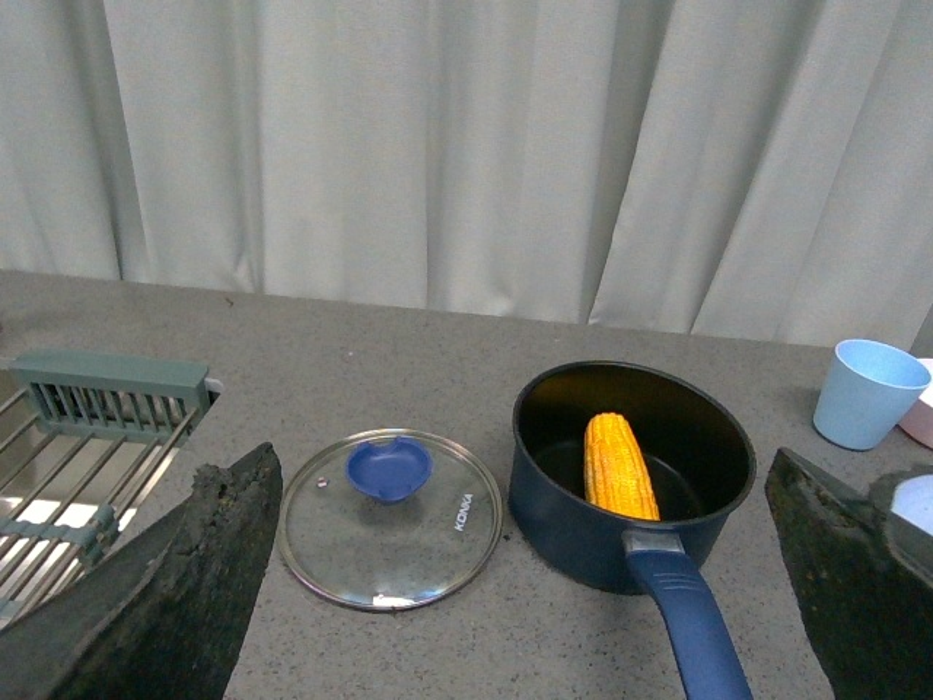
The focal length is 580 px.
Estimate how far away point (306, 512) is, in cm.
44.8
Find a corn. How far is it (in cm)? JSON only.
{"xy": [617, 480], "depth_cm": 41.2}
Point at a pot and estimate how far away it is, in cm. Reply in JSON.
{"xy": [697, 452], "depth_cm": 47.2}
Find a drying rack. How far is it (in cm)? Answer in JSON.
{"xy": [95, 423], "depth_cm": 62.4}
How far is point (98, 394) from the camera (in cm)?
60.2
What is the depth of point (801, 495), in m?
0.090
